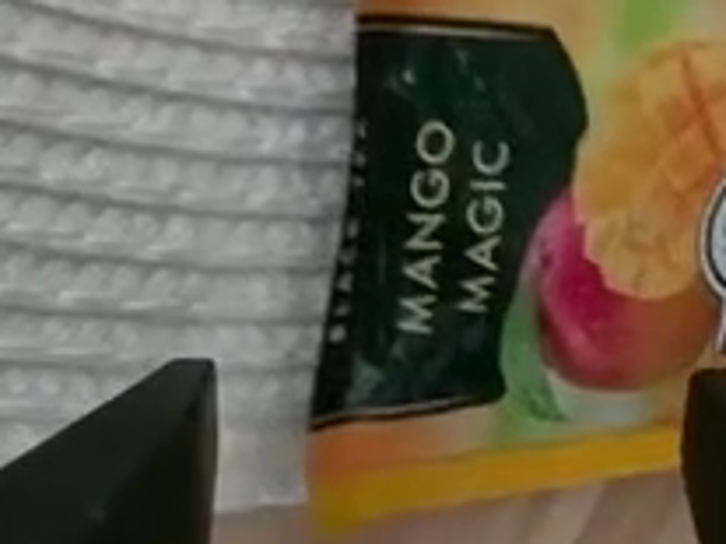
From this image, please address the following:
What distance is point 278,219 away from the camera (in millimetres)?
122

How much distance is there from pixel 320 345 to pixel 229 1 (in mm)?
39

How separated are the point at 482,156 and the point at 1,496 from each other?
0.219ft

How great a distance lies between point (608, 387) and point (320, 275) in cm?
4.1

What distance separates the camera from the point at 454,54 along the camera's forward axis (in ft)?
0.390

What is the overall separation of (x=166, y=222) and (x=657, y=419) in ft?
0.229

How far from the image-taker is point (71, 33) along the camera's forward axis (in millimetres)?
106

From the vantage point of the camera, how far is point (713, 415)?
0.097m

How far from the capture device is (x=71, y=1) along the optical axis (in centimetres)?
10.5

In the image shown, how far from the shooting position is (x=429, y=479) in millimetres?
135

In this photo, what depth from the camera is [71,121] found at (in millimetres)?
108

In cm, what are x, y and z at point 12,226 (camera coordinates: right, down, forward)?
(-3.4, -0.4, 10.9)

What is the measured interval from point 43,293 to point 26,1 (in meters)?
0.029

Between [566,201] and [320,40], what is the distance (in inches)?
1.36

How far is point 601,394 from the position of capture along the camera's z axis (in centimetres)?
14.2

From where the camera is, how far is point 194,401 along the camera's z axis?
0.094 m

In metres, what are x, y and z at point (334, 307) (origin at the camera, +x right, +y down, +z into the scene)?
(-0.003, 0.004, 0.124)

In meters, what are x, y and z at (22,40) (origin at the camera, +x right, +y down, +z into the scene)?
(-0.031, -0.021, 0.104)

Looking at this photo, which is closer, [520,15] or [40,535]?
[40,535]

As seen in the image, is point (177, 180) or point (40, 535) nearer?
point (40, 535)
